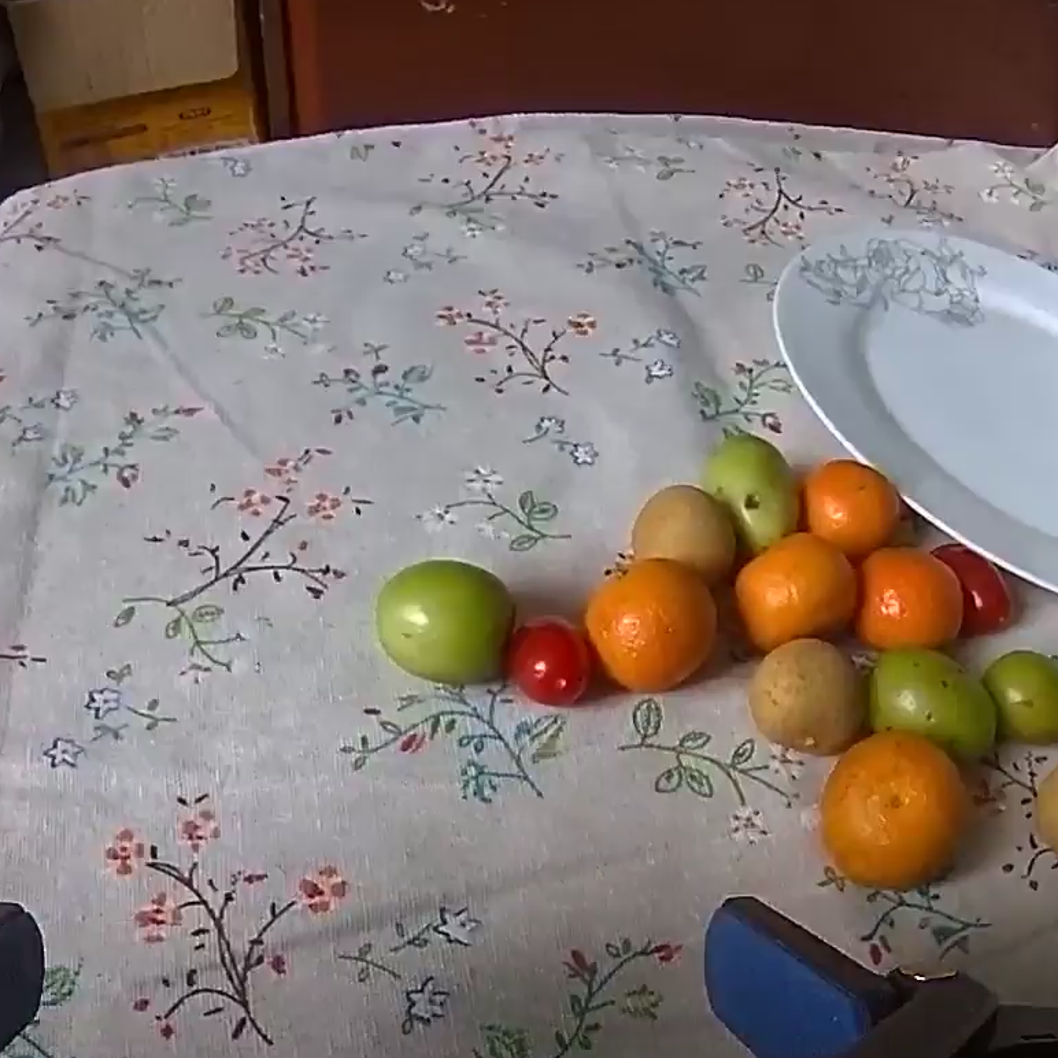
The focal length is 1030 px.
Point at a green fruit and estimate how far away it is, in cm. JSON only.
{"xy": [446, 611], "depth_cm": 23.0}
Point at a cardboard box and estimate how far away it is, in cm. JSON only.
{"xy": [141, 67], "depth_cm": 47.4}
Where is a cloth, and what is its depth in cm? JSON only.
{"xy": [362, 920], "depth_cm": 21.0}
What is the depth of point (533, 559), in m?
0.270
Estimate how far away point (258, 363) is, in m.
0.323
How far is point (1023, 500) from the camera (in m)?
0.273
